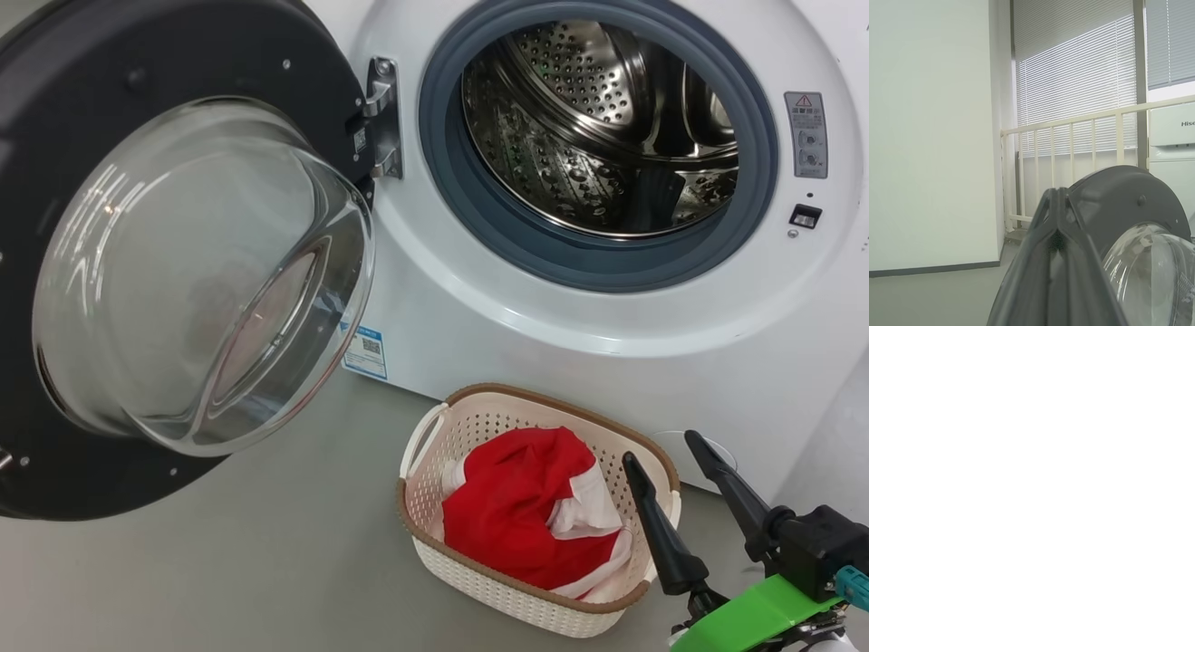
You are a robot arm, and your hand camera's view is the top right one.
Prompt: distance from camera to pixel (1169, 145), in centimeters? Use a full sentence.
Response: Measured from the camera, pixel (1169, 145) is 49 centimeters away.

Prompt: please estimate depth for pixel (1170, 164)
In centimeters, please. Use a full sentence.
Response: The distance between the lens and pixel (1170, 164) is 49 centimeters.

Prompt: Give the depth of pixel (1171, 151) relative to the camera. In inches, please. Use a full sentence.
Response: Relative to the camera, pixel (1171, 151) sits at a depth of 19 inches.

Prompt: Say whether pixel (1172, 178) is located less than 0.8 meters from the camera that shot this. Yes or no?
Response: Yes.

